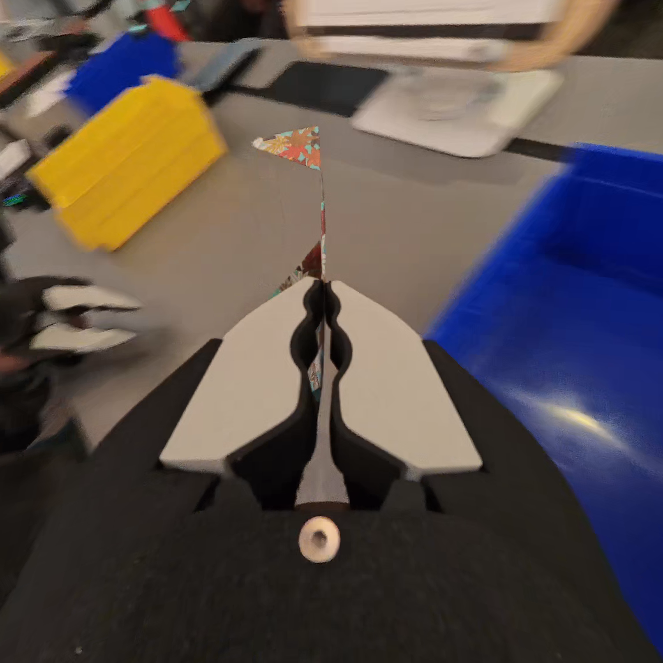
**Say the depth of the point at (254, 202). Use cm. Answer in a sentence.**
It's 49.2 centimetres away.

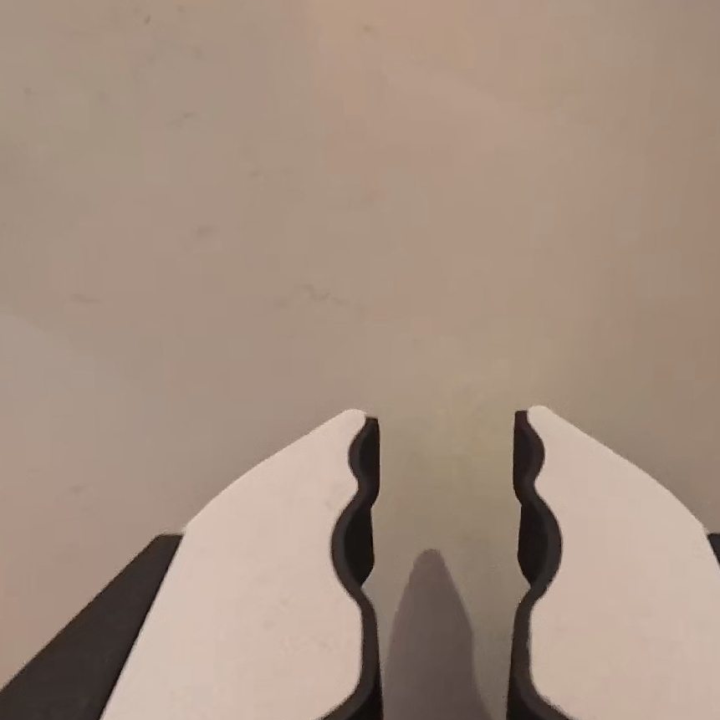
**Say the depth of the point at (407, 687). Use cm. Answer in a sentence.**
It's 15.2 centimetres away.

